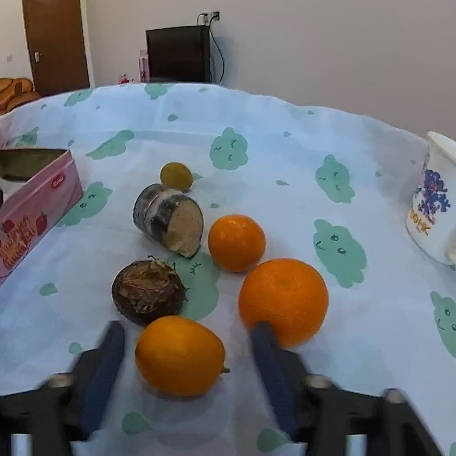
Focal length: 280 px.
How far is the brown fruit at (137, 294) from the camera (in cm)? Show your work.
Actual size ~ 3.8 cm
Opposite edges: (114, 303), (180, 279)
Size in pixels = sqrt((180 - 114)**2 + (303 - 279)**2) = 70 px
Depth = focal length * actual size / size in pixels = 280 * 3.8 / 70 = 15.2 cm
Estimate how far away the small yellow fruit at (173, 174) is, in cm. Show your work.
Actual size ~ 2.9 cm
Opposite edges: (160, 171), (192, 180)
Size in pixels = sqrt((192 - 160)**2 + (180 - 171)**2) = 33 px
Depth = focal length * actual size / size in pixels = 280 * 2.9 / 33 = 24.6 cm
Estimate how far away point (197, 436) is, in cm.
10.6
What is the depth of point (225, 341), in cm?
14.2
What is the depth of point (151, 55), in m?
1.736
